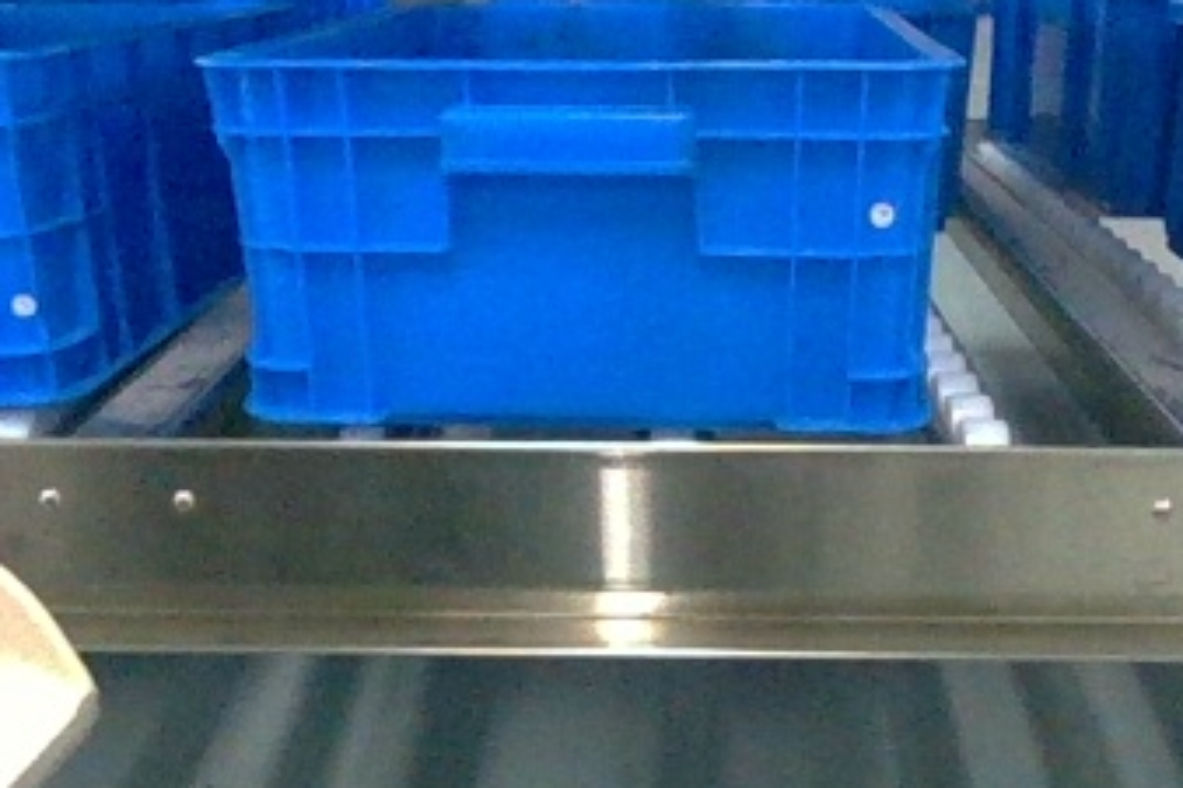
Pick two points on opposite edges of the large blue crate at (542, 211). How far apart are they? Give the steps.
Physical size ≈ 29.4 cm
Edge pixels: (243, 206), (933, 219)
Apparent size = sqrt((933 - 243)^2 + (219 - 206)^2) = 690 px
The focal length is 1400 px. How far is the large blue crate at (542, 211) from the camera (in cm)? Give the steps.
Distance = focal length * physical size / apparent size = 1400 * 29.4 / 690 = 59.7 cm
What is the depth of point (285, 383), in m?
0.633
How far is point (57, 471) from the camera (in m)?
0.580
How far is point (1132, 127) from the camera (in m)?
1.043
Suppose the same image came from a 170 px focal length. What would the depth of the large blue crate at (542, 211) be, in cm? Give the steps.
Distance = focal length * physical size / apparent size = 170 * 29.4 / 690 = 7.2 cm
